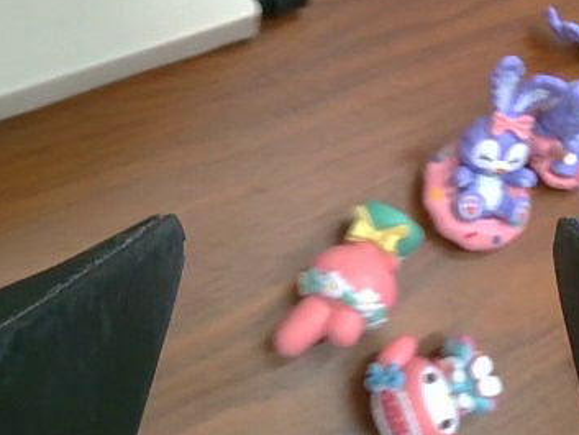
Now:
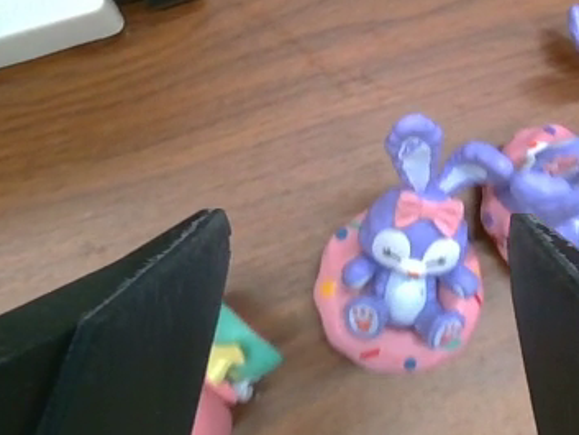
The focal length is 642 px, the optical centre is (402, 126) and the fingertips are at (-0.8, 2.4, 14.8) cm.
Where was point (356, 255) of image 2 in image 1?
[457, 166]
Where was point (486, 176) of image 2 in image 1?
[547, 96]
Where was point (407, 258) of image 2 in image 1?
[496, 160]
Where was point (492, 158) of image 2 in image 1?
[554, 81]
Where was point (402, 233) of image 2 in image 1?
[495, 141]
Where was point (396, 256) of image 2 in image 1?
[489, 159]
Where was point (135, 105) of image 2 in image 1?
[271, 86]
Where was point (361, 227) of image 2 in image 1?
[458, 147]
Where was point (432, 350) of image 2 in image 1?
[511, 227]
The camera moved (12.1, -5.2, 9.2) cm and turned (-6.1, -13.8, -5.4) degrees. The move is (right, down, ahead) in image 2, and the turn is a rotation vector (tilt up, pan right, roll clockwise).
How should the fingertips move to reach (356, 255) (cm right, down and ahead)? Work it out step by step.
Match in image 1: (457, 166)
Lens distortion: small
Without the rotation = (457, 166) rotated by (6.1, 13.8, 5.4) degrees = (618, 110)
Shift in x = 618 - 356 = 262 px
Pixels from centre = 618 - 402 = 216 px
Depth = (focal length * move right - pixels from centre * move ahead) / shift = (642 * 12.1 - 216 * 9.2) / 262 = (7768.2 - 1987.2) / 262 = 5781 / 262 = 22.1 cm
Right of the camera = (x - centre x) * depth / focal length = (356 - 402) * 22.1 / 642 = -1.6 cm
Down from the camera = (y - centre y) * depth / focal length = (255 - 126) * 22.1 / 642 = 4.4 cm
Offset = (right, down, depth) - fingertips = (-1.6, 4.4, 22.1) - (-0.8, 2.4, 14.8) = (-0.8, 2.0, 7.3) cm
Would the fingertips close on that exact spot? no
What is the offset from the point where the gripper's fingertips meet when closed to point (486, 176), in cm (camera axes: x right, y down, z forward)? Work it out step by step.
Match in image 1: (547, 96)
Lens distortion: small
Without the rotation = (547, 96) rotated by (6.1, 13.8, 5.4) degrees = (731, 44)
Shift in x = 731 - 486 = 245 px
Pixels from centre = 731 - 402 = 329 px
Depth = (focal length * move right - pixels from centre * move ahead) / shift = (642 * 12.1 - 329 * 9.2) / 245 = (7768.2 - 3026.8) / 245 = 4741.4 / 245 = 19.4 cm
Right of the camera = (x - centre x) * depth / focal length = (486 - 402) * 19.4 / 642 = 2.5 cm
Down from the camera = (y - centre y) * depth / focal length = (176 - 126) * 19.4 / 642 = 1.5 cm
Offset = (right, down, depth) - fingertips = (2.5, 1.5, 19.4) - (-0.8, 2.4, 14.8) = (3.3, -0.9, 4.6) cm
Would the fingertips close on that exact spot? no
